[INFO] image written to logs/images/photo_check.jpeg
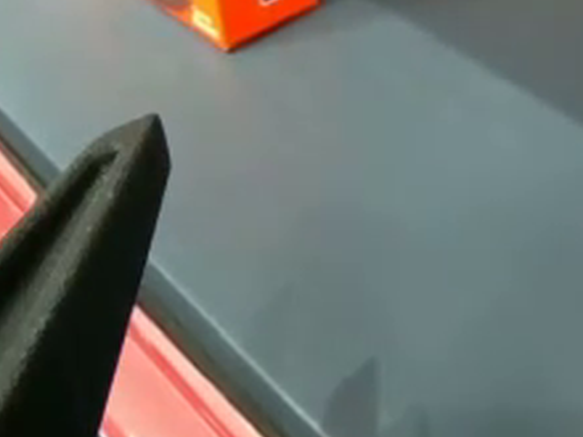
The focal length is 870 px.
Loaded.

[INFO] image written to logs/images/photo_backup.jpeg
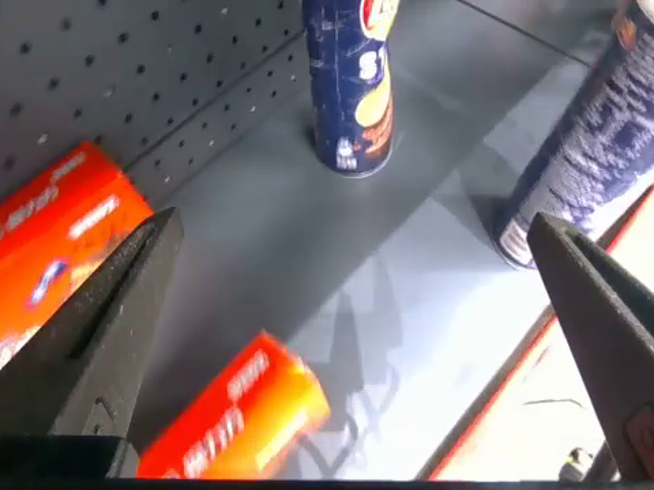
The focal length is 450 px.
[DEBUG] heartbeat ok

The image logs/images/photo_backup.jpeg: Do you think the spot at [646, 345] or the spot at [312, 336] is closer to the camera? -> spot at [646, 345]
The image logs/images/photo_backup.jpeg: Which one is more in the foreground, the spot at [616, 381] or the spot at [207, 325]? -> spot at [616, 381]
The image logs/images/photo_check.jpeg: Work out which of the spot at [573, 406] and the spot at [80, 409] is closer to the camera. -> spot at [80, 409]
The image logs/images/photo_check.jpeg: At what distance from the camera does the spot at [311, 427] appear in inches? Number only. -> 8.1
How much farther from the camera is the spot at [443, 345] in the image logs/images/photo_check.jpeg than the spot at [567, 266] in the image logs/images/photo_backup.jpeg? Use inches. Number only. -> 4.1
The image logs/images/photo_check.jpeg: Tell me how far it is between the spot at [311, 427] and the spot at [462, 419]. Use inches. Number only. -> 1.4
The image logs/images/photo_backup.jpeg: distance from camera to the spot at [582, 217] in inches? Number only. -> 10.6
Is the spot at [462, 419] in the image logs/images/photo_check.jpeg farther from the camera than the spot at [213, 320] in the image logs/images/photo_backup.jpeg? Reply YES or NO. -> NO.
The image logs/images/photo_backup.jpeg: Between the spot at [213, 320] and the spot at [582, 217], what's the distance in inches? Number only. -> 9.9
